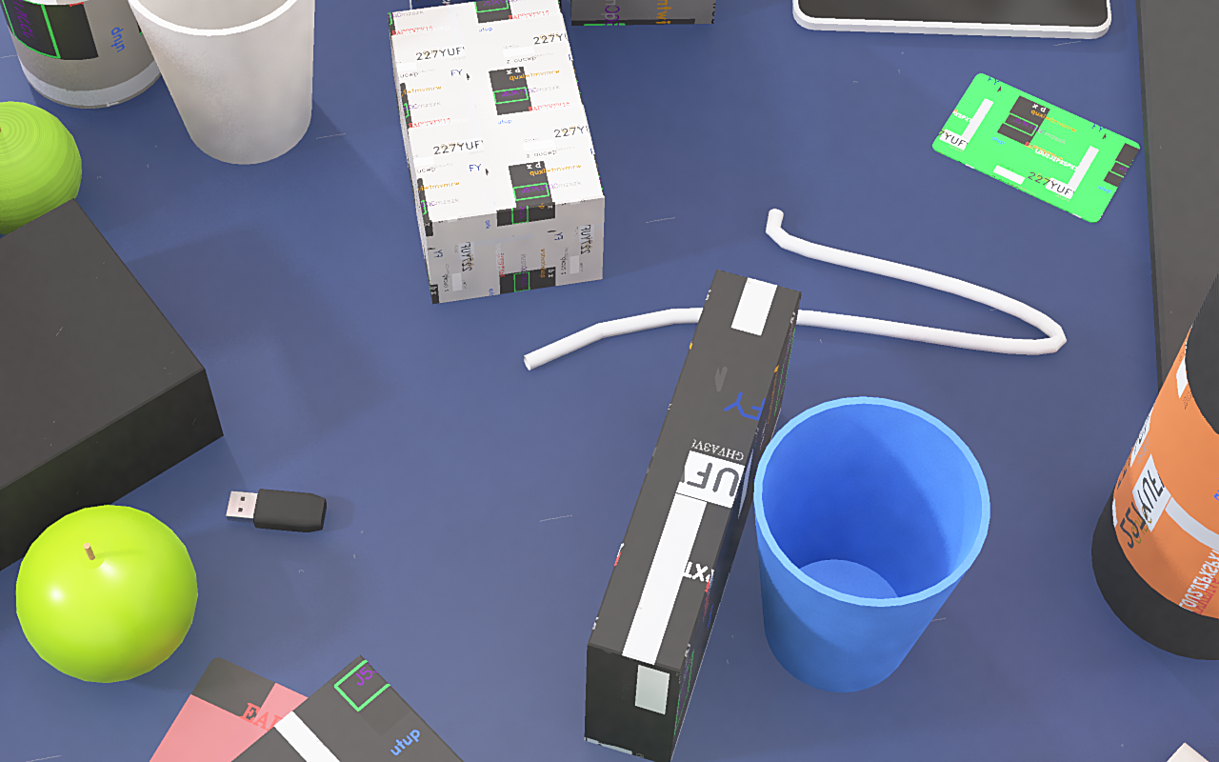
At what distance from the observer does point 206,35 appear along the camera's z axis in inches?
34.90

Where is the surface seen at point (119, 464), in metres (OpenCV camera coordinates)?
(-0.204, 0.035, 0.872)

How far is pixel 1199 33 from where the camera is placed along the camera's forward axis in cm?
102.3

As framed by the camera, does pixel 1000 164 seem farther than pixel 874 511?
Yes

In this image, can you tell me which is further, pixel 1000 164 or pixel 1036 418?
pixel 1000 164

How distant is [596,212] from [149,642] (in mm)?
264

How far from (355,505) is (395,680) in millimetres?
83

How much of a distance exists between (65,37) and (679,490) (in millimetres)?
371

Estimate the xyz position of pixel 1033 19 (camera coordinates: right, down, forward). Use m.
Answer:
(0.209, -0.178, 1.030)

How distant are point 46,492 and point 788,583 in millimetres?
308

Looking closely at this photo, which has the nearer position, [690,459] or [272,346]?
[690,459]

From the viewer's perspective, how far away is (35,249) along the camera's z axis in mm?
889

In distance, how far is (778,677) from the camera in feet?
2.813

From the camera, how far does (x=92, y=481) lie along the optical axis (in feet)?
2.851

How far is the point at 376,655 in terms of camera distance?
2.817 ft

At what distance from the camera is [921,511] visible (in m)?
0.829

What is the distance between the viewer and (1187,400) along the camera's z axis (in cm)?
75.5
